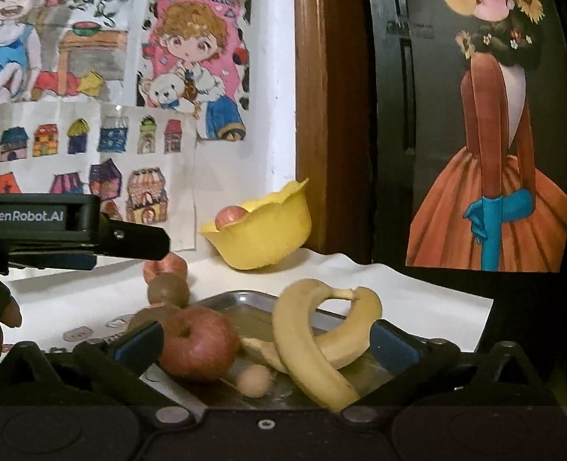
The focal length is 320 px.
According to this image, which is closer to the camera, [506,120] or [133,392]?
[133,392]

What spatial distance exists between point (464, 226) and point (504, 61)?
51.5cm

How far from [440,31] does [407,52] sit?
13.3 centimetres

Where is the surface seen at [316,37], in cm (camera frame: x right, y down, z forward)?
(7.5, -41.5, 59.7)

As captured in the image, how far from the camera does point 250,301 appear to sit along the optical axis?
419 mm

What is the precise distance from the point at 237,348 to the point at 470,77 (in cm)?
88.6

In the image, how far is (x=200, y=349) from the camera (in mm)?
246

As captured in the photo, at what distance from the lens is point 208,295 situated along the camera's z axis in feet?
1.472

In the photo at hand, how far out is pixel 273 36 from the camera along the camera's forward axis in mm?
656

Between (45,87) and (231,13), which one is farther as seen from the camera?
(231,13)

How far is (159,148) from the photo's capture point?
1.672 feet

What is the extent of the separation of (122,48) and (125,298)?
0.404 metres

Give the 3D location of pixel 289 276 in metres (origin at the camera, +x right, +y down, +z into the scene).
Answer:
(0.010, 0.078, 0.536)

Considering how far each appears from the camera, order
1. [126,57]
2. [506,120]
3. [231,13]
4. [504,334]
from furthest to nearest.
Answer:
[504,334] > [506,120] > [231,13] > [126,57]

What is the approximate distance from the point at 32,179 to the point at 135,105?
206 millimetres

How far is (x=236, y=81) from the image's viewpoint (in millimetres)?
611

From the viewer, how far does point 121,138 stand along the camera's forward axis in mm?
453

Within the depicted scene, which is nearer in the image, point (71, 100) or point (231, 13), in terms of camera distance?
point (71, 100)

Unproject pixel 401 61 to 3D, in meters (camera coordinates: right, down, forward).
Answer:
(0.320, -0.452, 0.730)

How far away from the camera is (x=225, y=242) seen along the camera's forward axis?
1.648 feet

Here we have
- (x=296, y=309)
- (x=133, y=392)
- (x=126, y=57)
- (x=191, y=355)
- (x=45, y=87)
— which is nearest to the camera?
(x=133, y=392)

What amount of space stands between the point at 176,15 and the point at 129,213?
381 millimetres

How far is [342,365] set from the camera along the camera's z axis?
26.6cm
